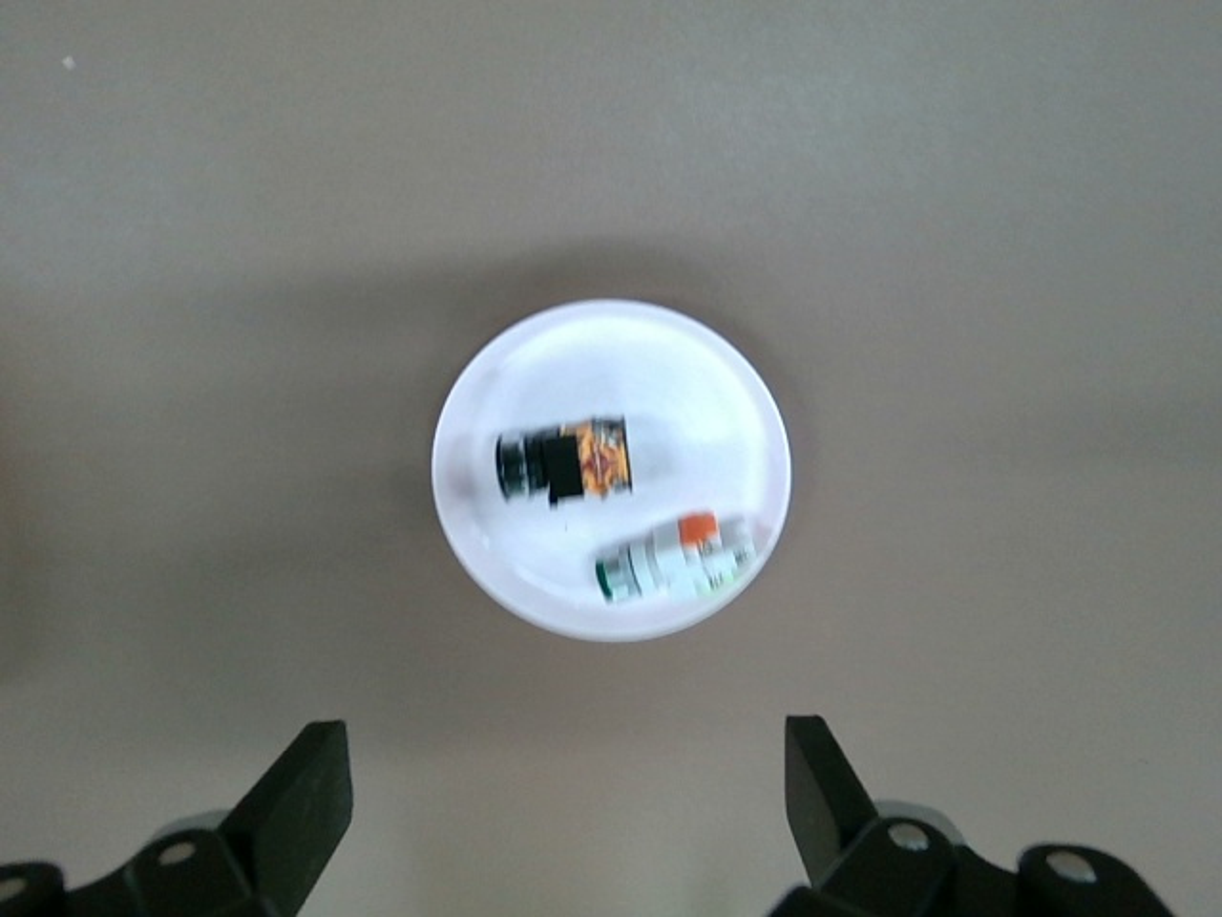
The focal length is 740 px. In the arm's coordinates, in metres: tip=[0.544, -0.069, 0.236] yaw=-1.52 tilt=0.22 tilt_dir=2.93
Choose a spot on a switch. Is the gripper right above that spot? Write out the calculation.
Switch: at (560, 461)
Spot straight below the gripper: (613, 442)
Error right in the picture ≈ -0.025 m
Error up in the picture ≈ -0.009 m
Picture right, in the arm's axes = (cos(yaw), sin(yaw)) = (cos(-1.52), sin(-1.52)) = (0.051, -0.999)
Picture up, in the arm's axes = (-sin(yaw), cos(yaw)) = (0.999, 0.051)
Move = error right * picture right + error up * picture up = -0.025 * (0.051, -0.999) + (-0.009) * (0.999, 0.051) = (-0.010, 0.025) m
New position = tip + move = (0.544, -0.069) + (-0.010, 0.025) = (0.534, -0.044) m
Distance to move = sqrt((-0.010)^2 + 0.025^2) = 0.027 m
Lined up (within 0.02 m)? 0.027 >= 0.02, so no
